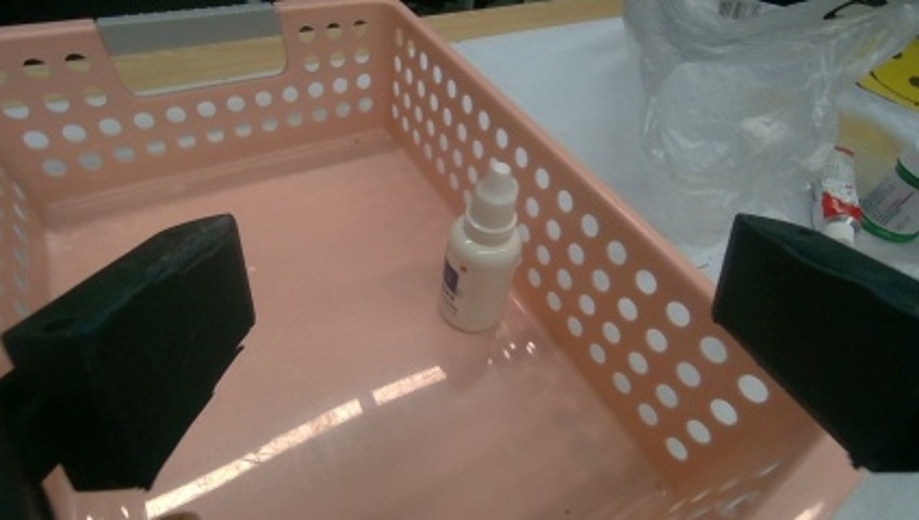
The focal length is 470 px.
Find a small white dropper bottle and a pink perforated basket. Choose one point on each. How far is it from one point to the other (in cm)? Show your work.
Small white dropper bottle: at (486, 243), depth ≈ 18.1 cm
Pink perforated basket: at (594, 412), depth ≈ 20.0 cm
Difference in the image plane ≈ 8.6 cm
Depth difference = 20.0 - 18.1 = 1.9 cm
Total distance = sqrt(difference in the image plane^2 + depth difference^2) = sqrt(8.6^2 + 1.9^2) = 8.8 cm
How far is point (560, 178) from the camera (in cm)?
18.4
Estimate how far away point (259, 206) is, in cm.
25.9
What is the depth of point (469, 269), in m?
0.188
